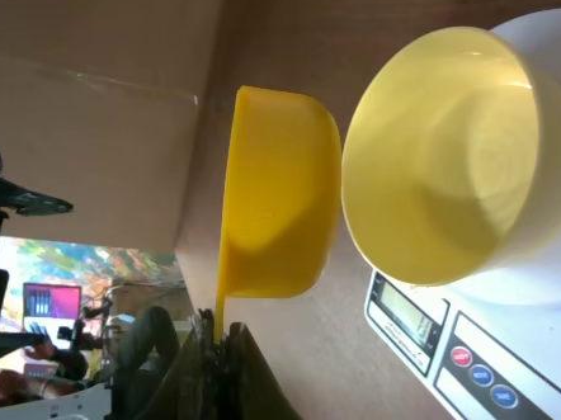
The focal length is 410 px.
The z-distance from the camera to the white scale is 20 cm.
The true length of the yellow scoop located at (x=282, y=183), not its pixel size, is 6 cm.
In reality, the yellow scoop located at (x=282, y=183) is 3 cm wide.
Comparing how far the yellow scoop located at (x=282, y=183) and the pale yellow bowl are from the camera, the farther is the pale yellow bowl.
Measured in 3D, the distance from the white scale located at (x=513, y=339) to the yellow scoop located at (x=282, y=183) is 18 cm.
